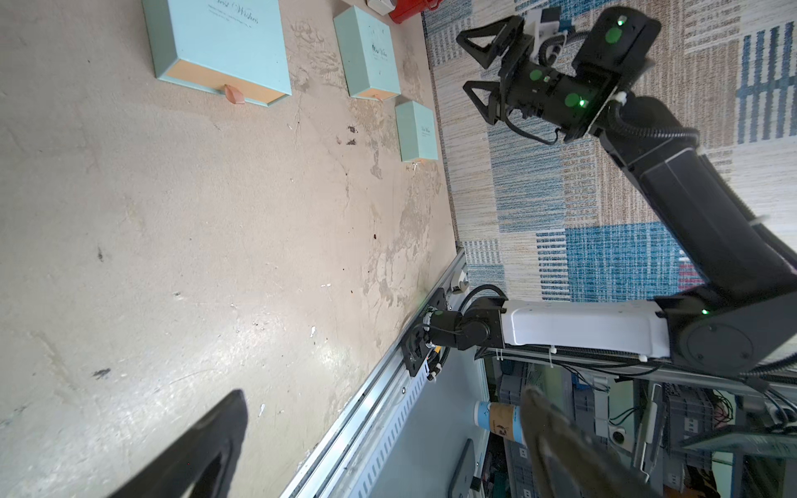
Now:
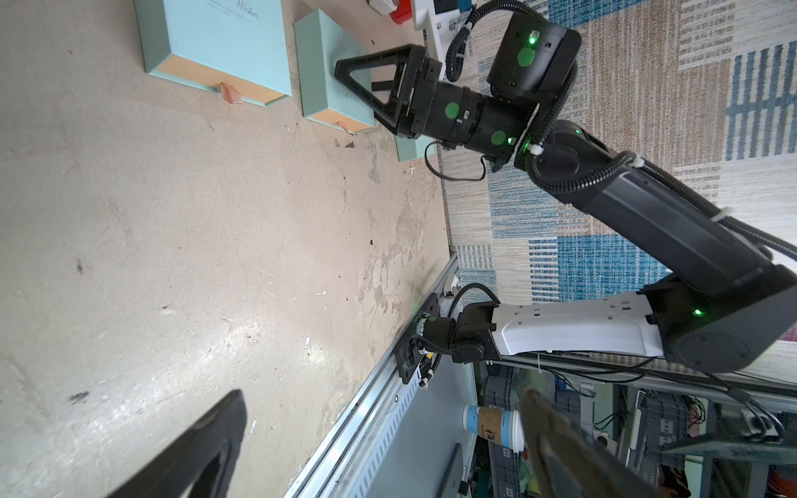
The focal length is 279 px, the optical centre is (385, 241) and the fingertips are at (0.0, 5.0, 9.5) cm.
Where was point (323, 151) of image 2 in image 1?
[325, 148]
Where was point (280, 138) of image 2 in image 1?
[283, 136]
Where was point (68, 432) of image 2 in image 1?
[93, 404]
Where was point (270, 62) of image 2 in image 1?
[270, 63]
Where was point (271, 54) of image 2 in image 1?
[271, 56]
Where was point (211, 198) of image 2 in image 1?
[218, 193]
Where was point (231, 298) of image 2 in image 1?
[239, 287]
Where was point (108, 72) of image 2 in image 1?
[122, 78]
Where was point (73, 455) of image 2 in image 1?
[98, 426]
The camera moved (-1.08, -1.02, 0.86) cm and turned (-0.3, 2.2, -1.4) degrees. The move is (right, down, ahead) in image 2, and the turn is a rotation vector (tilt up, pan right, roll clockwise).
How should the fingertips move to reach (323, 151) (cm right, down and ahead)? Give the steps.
Match in image 1: (325, 148)
Lens distortion: small
With the camera's turn undone = (325, 148) rotated by (0.3, -2.2, 1.4) degrees = (316, 144)
Shift in x = 316 - 323 = -7 px, too small to triangulate
Depth by eye ~ 30.9 cm
Right of the camera ~ -6.9 cm
Down from the camera ~ -9.3 cm
Offset = (right, down, depth) - fingertips = (-6.9, -9.3, 30.9) - (0.0, 5.0, 9.5) = (-6.9, -14.3, 21.4) cm
Between the fingers? no
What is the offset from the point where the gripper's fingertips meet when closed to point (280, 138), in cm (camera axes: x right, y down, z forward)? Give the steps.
Match in image 1: (283, 136)
Lens distortion: small
With the camera's turn undone = (283, 136) rotated by (0.3, -2.2, 1.4) degrees = (273, 130)
Shift in y = 130 - 138 = -8 px, too small to triangulate
Depth by eye ~ 25.9 cm
Right of the camera ~ -9.7 cm
Down from the camera ~ -8.9 cm
Offset = (right, down, depth) - fingertips = (-9.7, -8.9, 25.9) - (0.0, 5.0, 9.5) = (-9.7, -13.9, 16.4) cm
Between the fingers? no
